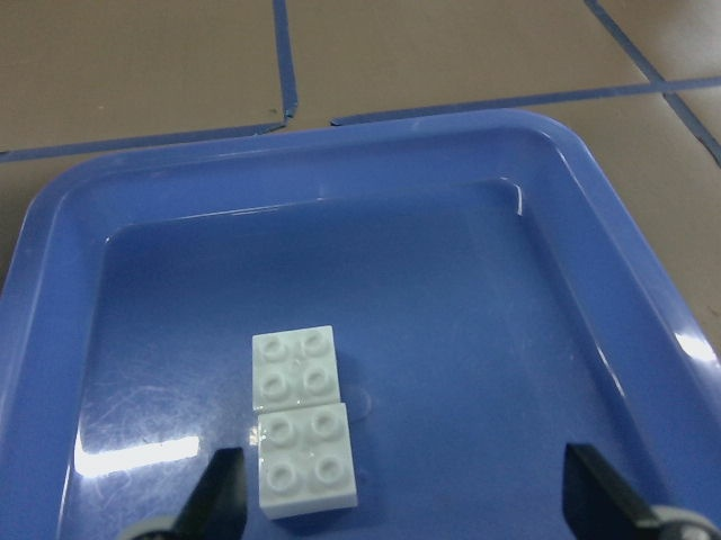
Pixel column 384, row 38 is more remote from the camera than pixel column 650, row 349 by 7.1 inches.
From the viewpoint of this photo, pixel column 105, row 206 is 10.2 inches away.
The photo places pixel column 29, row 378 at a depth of 7.5 inches.
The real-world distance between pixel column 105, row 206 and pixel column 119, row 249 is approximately 0.9 inches.
